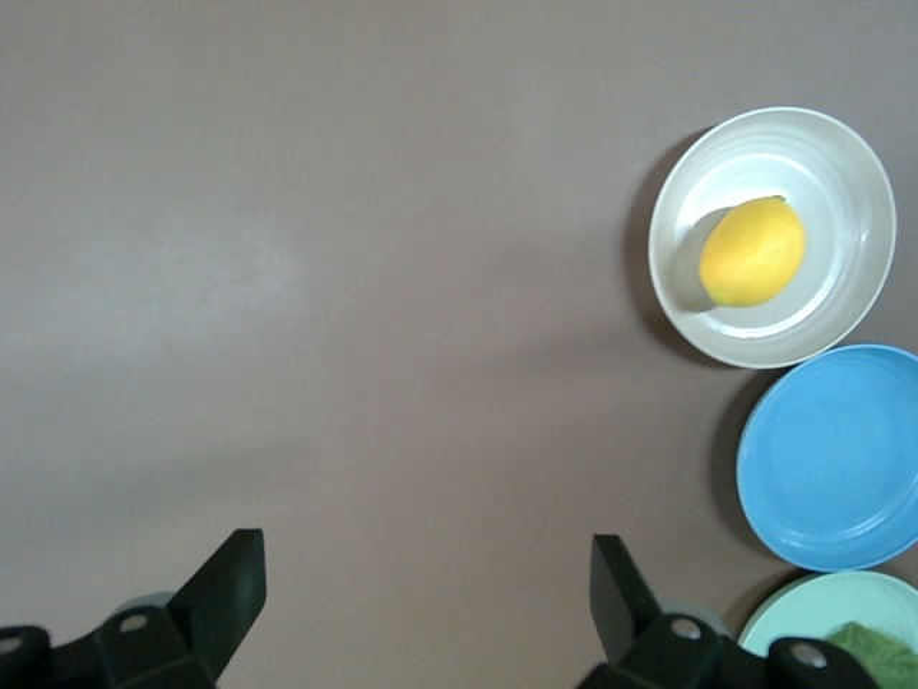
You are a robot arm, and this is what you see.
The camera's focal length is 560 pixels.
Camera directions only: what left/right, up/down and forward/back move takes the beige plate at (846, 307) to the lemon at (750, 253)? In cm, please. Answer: 10.5 cm left, 3.4 cm up, 5.3 cm back.
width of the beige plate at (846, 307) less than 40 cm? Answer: Yep.
